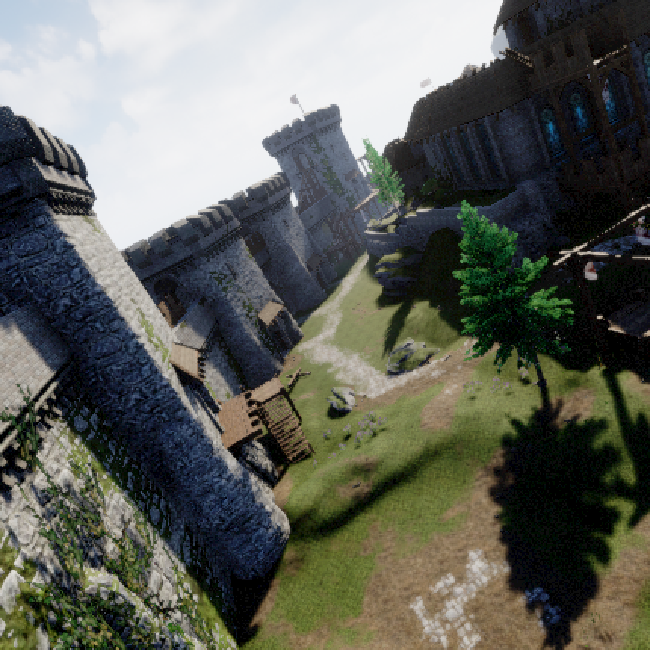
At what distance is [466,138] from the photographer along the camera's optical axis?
42752 mm

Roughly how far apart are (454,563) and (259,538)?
9.88 meters

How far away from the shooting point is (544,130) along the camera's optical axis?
3753cm

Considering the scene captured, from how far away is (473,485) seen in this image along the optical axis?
22.9m

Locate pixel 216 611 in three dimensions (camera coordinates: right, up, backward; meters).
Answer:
(-4.57, -12.35, -21.11)

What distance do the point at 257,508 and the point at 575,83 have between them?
38901 millimetres

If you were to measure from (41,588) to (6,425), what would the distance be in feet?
14.6

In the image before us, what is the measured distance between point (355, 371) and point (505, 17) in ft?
113

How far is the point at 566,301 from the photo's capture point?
23.2 meters

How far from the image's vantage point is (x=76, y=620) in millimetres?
12165

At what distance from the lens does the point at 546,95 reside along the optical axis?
34240 millimetres

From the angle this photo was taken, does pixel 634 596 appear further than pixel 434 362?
No

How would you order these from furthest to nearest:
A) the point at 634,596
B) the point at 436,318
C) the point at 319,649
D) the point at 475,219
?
the point at 436,318 > the point at 475,219 > the point at 319,649 > the point at 634,596

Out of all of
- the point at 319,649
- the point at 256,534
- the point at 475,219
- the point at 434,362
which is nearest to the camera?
the point at 319,649

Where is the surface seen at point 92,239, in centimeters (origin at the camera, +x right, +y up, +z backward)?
(-1137, 421, -2500)

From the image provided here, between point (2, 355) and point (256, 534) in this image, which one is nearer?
point (2, 355)

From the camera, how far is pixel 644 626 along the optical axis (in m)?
13.8

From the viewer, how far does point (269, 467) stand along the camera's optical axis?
3197cm

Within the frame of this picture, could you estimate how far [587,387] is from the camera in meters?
23.7

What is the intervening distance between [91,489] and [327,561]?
40.2 feet

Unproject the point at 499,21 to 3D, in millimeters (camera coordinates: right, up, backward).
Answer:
(16182, 27847, -43697)

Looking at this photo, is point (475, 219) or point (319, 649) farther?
point (475, 219)

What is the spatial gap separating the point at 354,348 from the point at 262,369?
960 cm
